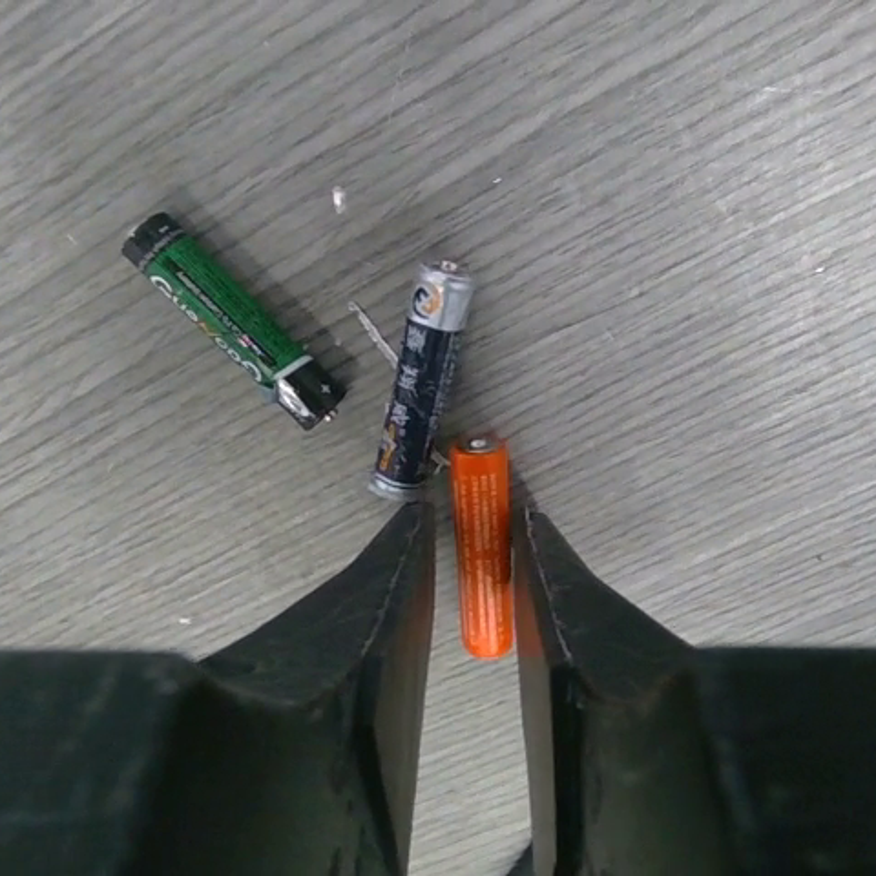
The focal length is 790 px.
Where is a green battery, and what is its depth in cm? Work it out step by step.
Pixel: (230, 320)
Edges: (139, 226), (327, 415)
Size in the image = sqrt((327 - 139)^2 + (415 - 226)^2) = 267 px
Actual size: about 4.2 cm
Depth = focal length * actual size / size in the image = 790 * 4.2 / 267 = 12.4 cm
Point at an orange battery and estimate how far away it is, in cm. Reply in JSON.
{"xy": [480, 566], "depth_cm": 14.8}
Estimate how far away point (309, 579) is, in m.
0.158
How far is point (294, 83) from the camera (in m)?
0.125
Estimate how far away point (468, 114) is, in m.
0.126
